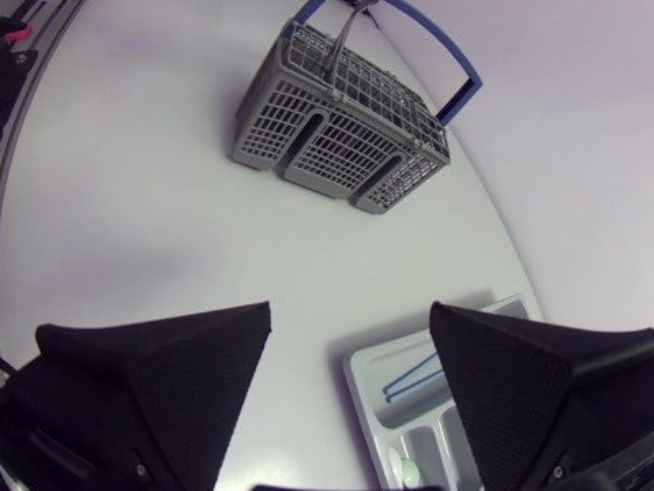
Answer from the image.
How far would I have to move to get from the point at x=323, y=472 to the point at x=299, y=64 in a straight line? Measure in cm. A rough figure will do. roughly 36 cm
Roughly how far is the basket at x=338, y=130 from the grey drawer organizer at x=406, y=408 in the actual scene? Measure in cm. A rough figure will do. roughly 29 cm
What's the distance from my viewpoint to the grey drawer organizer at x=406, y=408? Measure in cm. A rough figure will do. roughly 29 cm
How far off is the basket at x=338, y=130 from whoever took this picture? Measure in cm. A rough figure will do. roughly 28 cm
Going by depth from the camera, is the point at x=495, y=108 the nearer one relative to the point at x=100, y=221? no
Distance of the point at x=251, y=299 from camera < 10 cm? no
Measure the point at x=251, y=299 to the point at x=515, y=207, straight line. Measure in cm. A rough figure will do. roughly 66 cm
